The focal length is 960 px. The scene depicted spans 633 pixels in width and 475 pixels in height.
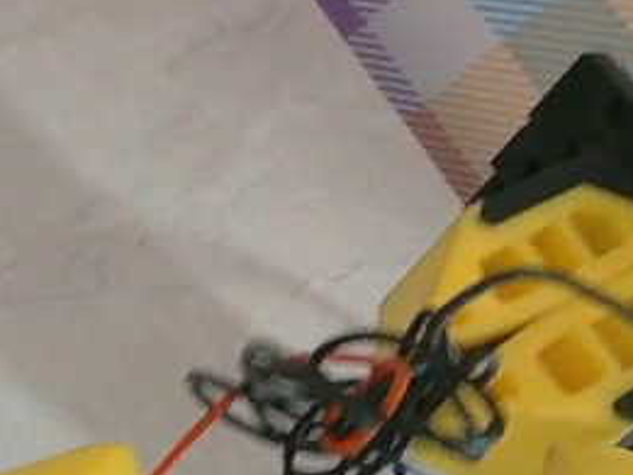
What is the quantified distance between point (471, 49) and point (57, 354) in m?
0.469

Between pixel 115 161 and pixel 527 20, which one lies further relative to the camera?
pixel 527 20

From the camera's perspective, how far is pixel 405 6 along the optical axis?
2.609 ft

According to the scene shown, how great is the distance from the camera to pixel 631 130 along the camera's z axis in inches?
8.35

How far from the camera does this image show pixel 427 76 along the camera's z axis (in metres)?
0.804

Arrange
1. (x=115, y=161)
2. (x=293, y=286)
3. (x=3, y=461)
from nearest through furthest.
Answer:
(x=3, y=461) → (x=115, y=161) → (x=293, y=286)

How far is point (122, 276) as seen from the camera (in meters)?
0.479

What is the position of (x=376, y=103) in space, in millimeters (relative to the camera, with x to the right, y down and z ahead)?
(46, -104, 729)

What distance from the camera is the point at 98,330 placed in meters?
0.453

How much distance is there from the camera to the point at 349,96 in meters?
0.708

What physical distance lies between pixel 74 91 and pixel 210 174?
91mm

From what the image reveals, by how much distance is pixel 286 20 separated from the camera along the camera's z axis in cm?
70.4

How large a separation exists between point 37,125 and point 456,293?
36.4 cm

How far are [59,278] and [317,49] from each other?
1.078ft

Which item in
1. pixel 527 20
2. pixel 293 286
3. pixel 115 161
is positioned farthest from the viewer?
pixel 527 20

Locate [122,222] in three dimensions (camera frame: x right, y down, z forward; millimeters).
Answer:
(-99, -8, 497)

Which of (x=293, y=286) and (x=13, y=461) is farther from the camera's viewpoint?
(x=293, y=286)

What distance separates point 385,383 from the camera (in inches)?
6.47

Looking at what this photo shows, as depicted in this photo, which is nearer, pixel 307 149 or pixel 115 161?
pixel 115 161

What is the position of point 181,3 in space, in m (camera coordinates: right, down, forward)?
(-0.090, -0.156, 0.626)

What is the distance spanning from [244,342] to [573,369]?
344 millimetres

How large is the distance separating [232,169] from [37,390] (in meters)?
0.203

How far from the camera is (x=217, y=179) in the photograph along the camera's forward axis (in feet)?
1.844
